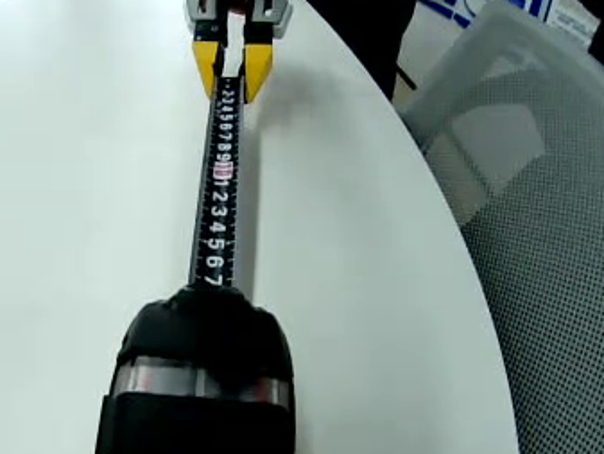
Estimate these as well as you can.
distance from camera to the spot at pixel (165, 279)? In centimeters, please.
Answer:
18.7 cm
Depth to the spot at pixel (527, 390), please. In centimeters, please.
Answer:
21.4 cm
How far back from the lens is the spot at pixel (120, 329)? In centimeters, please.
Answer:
16.1 cm
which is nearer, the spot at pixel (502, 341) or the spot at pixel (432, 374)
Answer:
the spot at pixel (432, 374)
